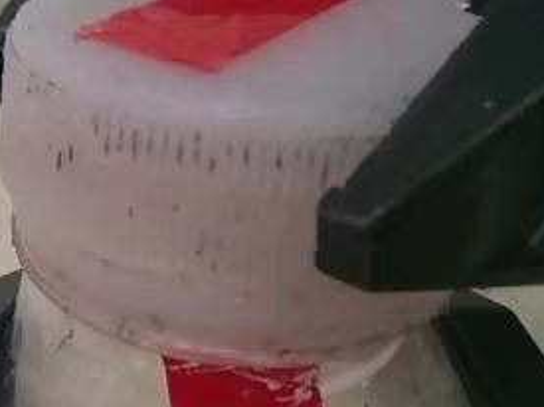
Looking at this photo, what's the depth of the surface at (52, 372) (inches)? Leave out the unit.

2.5

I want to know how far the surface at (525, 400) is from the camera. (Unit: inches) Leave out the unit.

2.8

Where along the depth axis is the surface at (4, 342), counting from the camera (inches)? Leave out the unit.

2.8

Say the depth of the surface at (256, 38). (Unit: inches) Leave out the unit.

2.5

